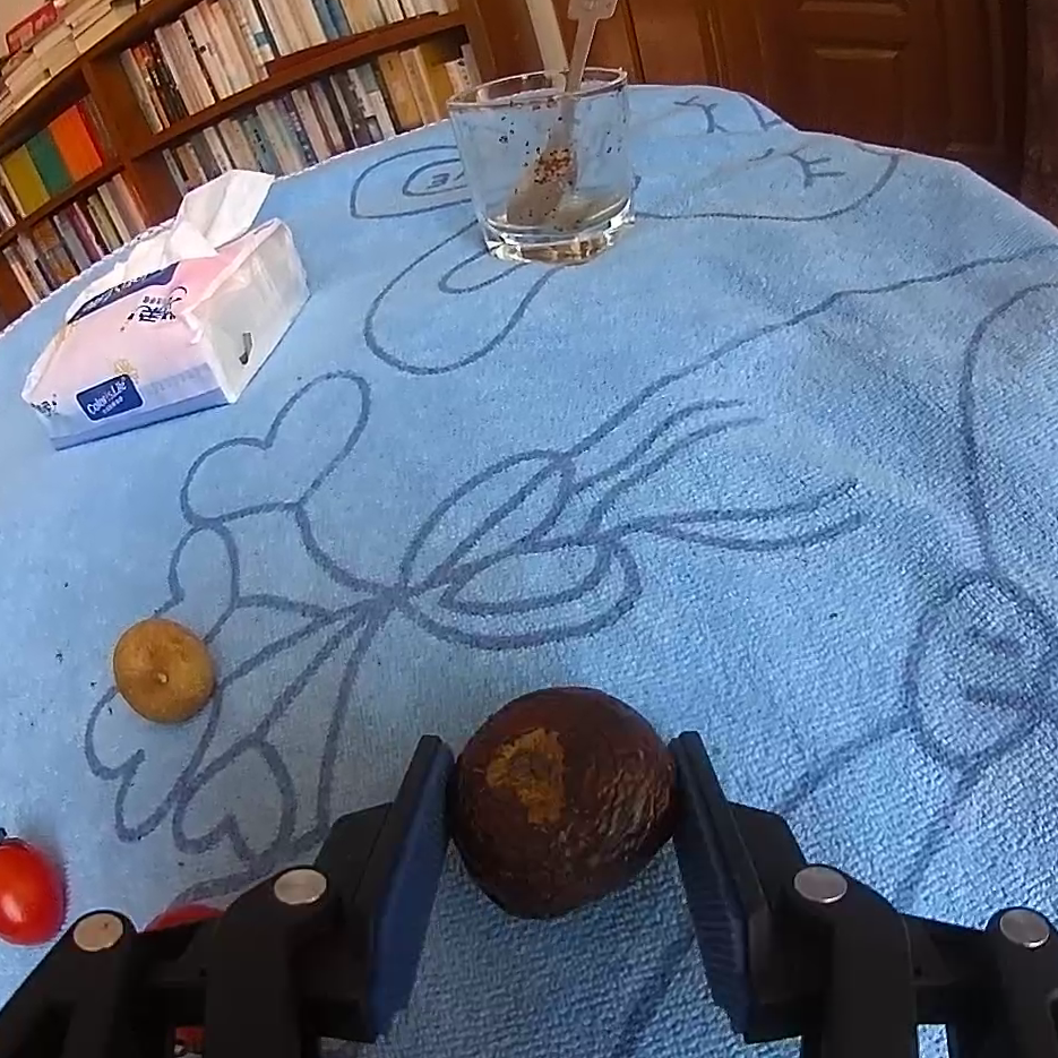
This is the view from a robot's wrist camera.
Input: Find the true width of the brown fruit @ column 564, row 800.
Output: approximately 38 mm
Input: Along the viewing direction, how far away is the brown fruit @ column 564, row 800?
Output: approximately 103 mm
